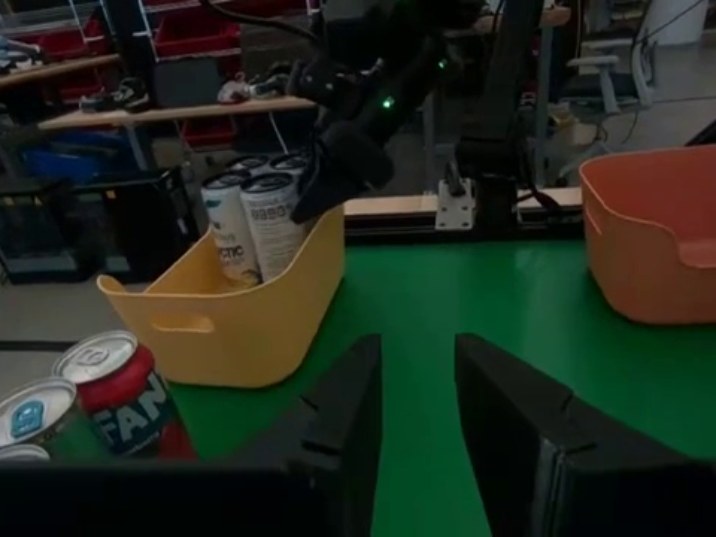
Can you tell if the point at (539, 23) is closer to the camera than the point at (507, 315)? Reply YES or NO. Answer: NO
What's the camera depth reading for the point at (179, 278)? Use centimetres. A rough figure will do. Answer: 54 cm
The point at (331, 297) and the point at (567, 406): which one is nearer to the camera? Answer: the point at (567, 406)
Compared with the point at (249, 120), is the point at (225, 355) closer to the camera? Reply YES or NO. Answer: YES
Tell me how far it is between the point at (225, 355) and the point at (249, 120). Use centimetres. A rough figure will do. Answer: 293 cm
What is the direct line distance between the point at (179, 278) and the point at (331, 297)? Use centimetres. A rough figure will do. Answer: 17 cm
